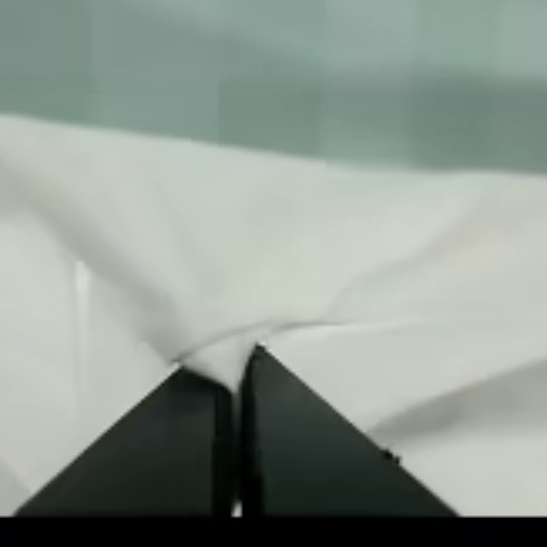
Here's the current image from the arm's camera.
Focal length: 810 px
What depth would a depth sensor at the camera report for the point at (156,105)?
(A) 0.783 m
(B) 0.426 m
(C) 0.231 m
(C)
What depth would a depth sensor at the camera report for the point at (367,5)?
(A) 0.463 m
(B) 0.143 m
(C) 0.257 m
(C)
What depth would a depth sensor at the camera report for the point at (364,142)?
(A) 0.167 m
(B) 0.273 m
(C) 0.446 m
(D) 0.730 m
(B)
